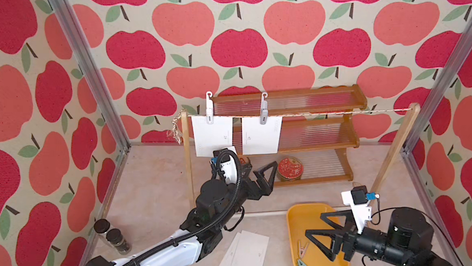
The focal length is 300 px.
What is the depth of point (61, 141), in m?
0.876
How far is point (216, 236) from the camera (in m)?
0.644
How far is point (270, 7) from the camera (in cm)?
88.4
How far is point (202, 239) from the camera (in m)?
0.613
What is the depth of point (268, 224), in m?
1.008
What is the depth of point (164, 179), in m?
1.122
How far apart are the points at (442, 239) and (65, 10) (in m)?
1.357
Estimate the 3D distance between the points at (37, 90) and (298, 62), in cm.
77.1
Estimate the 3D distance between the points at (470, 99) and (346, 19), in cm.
45.7
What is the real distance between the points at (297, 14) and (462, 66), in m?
0.568
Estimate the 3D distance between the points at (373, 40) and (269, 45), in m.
0.334
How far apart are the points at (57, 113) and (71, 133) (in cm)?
8.3
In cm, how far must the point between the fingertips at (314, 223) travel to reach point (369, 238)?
12.6
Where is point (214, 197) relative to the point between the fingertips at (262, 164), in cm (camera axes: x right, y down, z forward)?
-10.7, 7.0, -17.6
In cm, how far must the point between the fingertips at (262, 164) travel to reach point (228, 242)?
31.2
